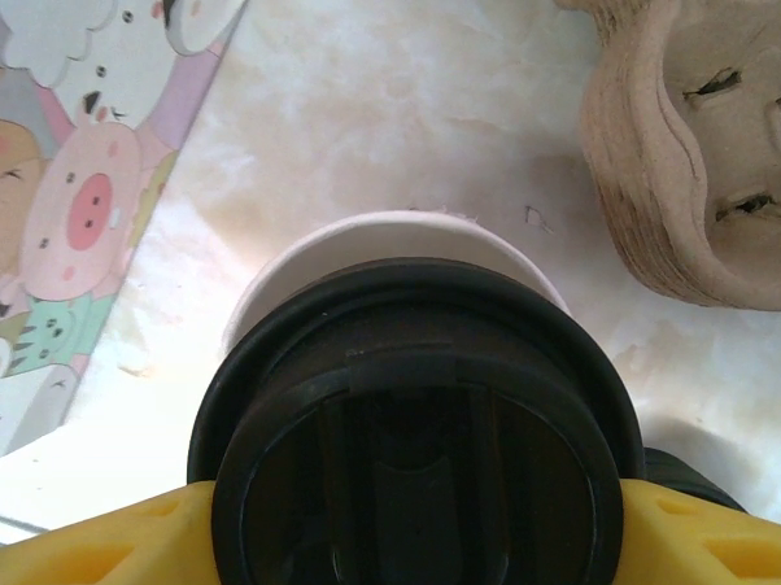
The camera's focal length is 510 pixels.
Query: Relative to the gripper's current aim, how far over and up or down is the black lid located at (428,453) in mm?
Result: right 1 and up 18
